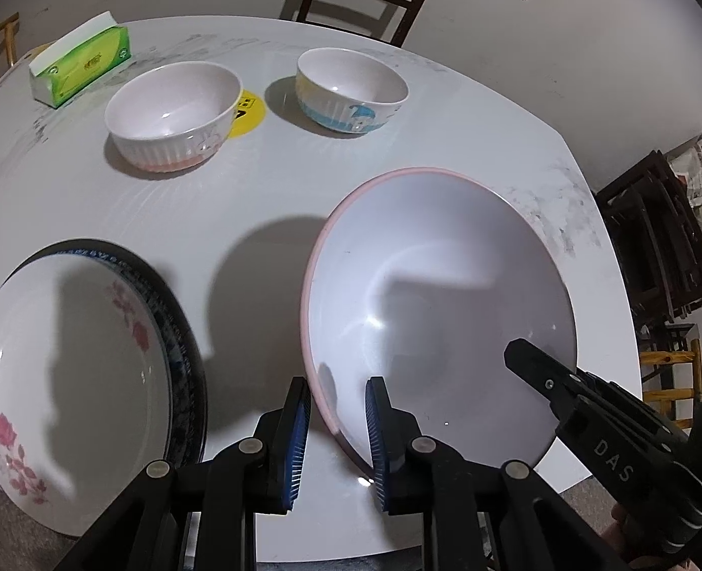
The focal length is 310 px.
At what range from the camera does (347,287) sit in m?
0.165

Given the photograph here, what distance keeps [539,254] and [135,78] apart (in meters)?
0.337

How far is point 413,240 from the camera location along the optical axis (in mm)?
178

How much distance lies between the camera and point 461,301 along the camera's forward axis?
0.626ft

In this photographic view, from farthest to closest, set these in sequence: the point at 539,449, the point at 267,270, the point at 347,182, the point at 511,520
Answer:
the point at 347,182 > the point at 267,270 > the point at 539,449 > the point at 511,520

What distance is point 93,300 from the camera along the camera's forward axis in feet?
0.482

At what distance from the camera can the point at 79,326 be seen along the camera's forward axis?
0.148m

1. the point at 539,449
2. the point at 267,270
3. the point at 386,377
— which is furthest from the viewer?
the point at 267,270

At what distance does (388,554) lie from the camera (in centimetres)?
17.4

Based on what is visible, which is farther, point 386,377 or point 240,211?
point 240,211

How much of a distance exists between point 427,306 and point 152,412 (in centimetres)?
18.1

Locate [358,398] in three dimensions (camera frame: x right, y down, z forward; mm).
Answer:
(4, 58, 153)

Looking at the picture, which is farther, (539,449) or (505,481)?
(539,449)

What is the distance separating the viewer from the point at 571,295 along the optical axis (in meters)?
0.335

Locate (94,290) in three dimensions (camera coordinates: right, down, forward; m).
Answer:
(-0.159, 0.000, 0.144)

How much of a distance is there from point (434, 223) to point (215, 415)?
0.177m

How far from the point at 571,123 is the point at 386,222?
1710mm

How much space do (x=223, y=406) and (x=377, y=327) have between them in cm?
10.9

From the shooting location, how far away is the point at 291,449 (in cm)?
7.5

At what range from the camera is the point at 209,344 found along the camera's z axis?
0.185 meters

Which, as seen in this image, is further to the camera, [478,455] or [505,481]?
[478,455]

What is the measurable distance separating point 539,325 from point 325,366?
0.423 feet

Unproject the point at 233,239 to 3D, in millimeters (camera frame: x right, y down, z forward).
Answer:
(-87, -35, 218)
